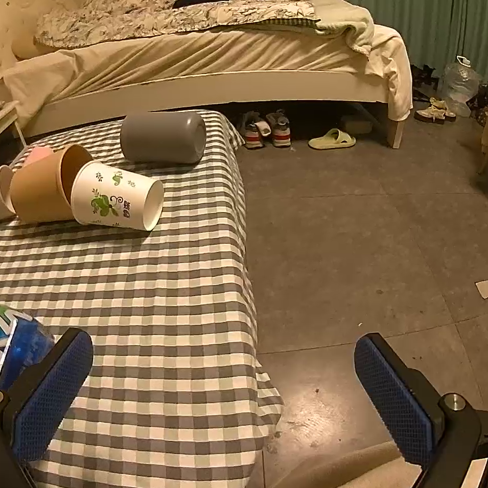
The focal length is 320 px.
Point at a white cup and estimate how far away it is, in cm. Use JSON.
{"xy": [107, 196], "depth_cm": 28.9}
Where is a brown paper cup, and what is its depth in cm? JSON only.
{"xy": [42, 184], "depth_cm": 29.0}
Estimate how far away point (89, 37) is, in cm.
114.1
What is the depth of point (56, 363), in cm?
8.2
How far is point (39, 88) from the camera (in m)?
1.11
